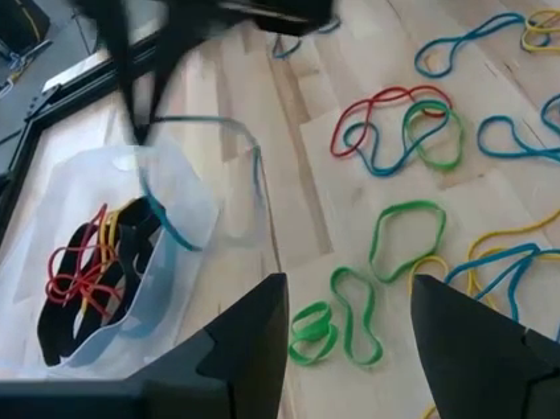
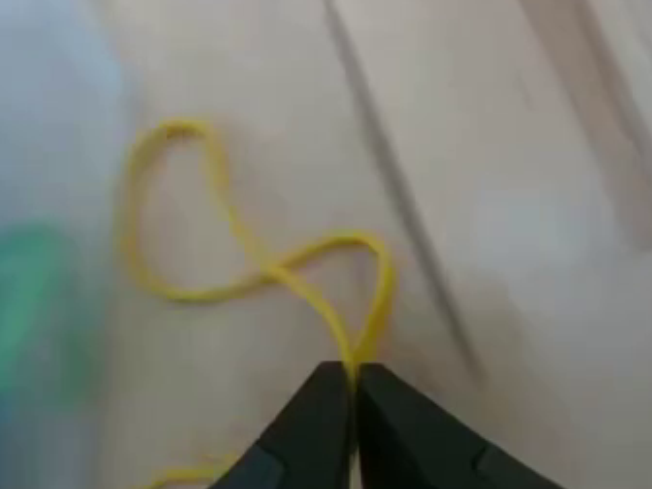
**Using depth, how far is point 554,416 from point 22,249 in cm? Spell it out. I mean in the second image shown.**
eleven centimetres

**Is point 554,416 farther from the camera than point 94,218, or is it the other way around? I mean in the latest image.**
point 94,218

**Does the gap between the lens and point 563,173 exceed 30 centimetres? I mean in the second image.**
nope

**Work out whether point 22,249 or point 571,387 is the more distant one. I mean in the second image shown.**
point 22,249

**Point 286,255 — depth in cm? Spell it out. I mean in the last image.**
thirteen centimetres

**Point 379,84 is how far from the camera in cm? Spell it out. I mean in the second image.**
thirteen centimetres

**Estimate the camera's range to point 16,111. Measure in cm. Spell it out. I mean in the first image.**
three hundred fifty centimetres

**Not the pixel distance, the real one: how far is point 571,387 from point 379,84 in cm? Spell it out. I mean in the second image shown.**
seven centimetres

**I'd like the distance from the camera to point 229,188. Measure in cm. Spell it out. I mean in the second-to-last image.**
forty-two centimetres

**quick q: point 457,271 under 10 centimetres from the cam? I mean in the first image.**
nope

